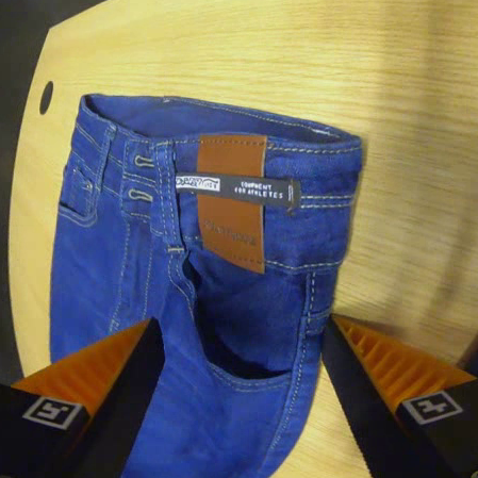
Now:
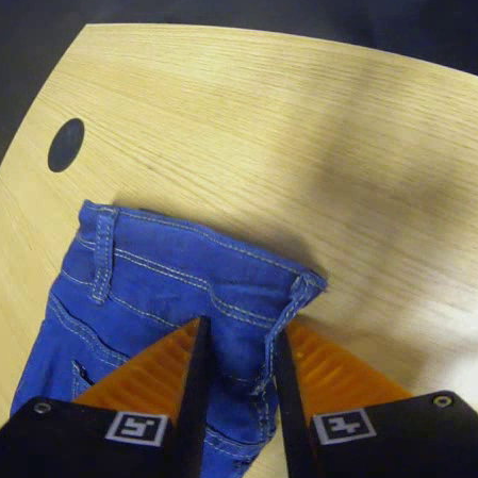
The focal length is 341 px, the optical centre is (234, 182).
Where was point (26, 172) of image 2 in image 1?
[32, 126]
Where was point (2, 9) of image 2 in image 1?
out of view
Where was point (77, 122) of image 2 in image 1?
[50, 82]
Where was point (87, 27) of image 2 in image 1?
[52, 29]
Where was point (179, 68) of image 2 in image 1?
[90, 32]
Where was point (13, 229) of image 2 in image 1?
[33, 164]
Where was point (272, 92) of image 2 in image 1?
[119, 24]
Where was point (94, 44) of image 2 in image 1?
[55, 38]
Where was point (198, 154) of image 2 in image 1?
[97, 67]
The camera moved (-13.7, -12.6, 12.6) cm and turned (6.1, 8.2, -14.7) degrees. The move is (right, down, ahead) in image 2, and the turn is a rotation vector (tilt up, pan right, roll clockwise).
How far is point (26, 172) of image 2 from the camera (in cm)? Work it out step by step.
Match in image 1: (32, 126)
Lens distortion: too large to triangulate
Depth: about 31.7 cm
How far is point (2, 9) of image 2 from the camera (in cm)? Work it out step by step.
Match in image 1: out of view, so can't triangulate
Depth: about 26.3 cm
